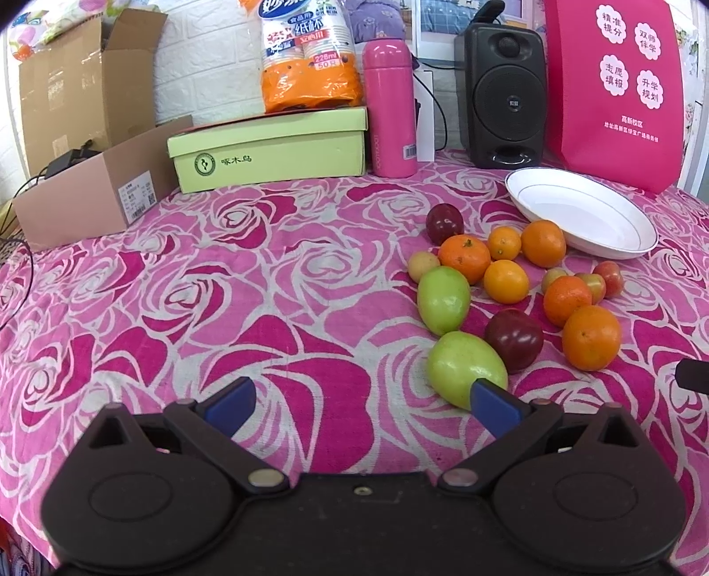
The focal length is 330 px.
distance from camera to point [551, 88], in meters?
about 0.377 m
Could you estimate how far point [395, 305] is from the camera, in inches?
about 9.0 in
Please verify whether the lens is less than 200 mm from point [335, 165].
no
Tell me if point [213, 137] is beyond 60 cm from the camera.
no
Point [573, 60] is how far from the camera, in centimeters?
about 30.9 cm
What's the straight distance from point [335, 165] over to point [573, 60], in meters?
about 0.399 m
